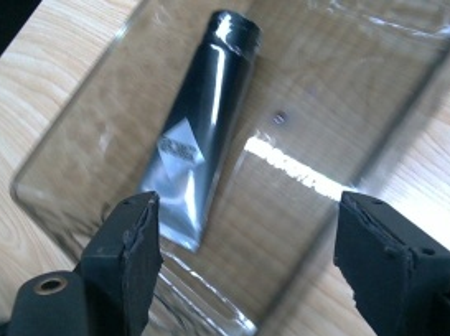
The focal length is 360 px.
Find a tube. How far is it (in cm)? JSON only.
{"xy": [201, 140], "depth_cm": 21.9}
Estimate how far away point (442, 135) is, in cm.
19.4
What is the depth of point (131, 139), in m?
0.251
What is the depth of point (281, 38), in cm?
24.5
